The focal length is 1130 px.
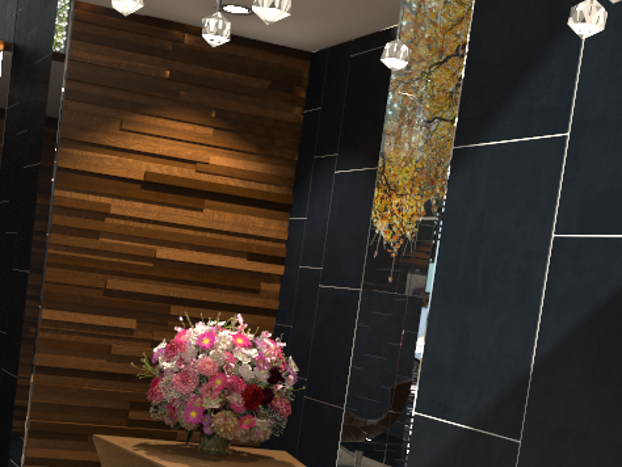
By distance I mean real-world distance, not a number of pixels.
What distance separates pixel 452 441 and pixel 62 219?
3.66 meters

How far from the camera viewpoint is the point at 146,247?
5.77m

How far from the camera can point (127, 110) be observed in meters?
5.74

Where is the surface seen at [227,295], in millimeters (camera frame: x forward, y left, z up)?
(5971, 439, -330)

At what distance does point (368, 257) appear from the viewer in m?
2.68

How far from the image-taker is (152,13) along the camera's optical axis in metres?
5.73

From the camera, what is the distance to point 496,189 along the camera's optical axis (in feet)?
7.47

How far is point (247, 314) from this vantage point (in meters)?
6.04

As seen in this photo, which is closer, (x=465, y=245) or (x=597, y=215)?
(x=597, y=215)

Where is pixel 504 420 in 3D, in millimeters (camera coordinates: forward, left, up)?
(2130, -363, -352)

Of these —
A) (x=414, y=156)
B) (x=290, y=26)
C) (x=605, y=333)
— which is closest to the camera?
(x=605, y=333)

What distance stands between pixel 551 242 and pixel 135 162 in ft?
12.8

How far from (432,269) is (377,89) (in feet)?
10.3

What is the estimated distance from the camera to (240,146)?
601 cm

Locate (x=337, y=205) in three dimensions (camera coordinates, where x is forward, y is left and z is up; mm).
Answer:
(5669, -127, 127)

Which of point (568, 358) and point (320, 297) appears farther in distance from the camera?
point (320, 297)

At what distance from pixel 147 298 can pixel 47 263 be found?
0.55m

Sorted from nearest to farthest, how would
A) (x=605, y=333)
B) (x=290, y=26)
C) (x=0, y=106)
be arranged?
(x=605, y=333) < (x=290, y=26) < (x=0, y=106)

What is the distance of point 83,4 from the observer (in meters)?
5.65

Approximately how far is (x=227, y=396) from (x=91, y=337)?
44.2 inches

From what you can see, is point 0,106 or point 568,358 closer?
point 568,358

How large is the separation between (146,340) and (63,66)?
141cm

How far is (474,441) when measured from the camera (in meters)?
2.20
